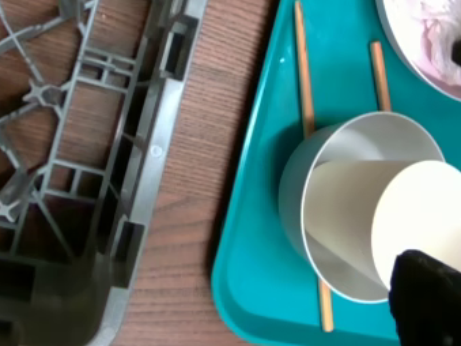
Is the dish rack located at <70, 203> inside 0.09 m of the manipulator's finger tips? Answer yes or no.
no
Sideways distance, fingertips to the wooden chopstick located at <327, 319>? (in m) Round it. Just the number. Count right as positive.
0.11
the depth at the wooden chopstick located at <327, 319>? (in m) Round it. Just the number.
0.32
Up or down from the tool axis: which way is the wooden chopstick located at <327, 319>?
down
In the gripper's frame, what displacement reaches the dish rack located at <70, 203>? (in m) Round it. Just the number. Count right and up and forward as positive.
[-0.07, -0.10, 0.15]
